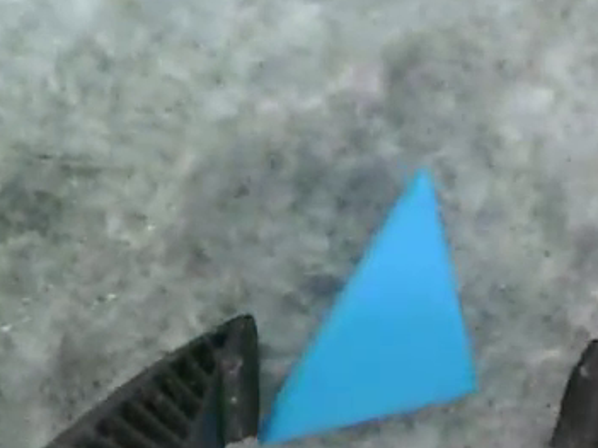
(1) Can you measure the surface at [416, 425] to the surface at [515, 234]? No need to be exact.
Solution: About 0.04 meters
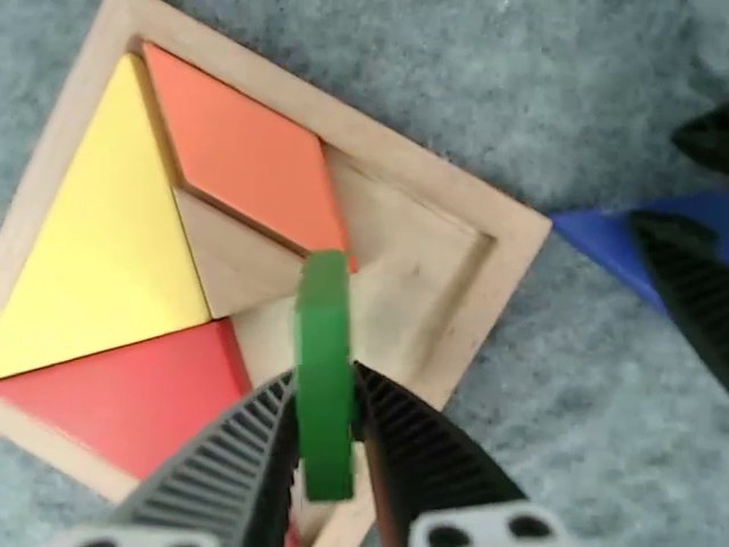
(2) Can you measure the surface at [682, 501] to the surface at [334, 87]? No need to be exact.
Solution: About 0.14 meters
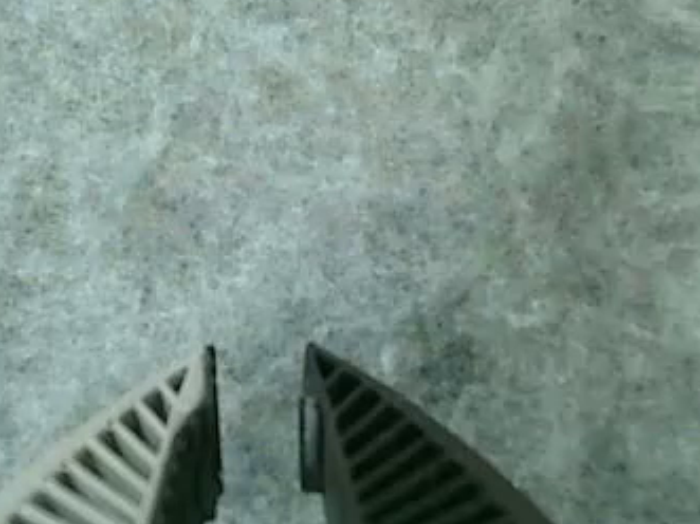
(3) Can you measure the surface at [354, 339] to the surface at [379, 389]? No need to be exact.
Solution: About 0.03 meters
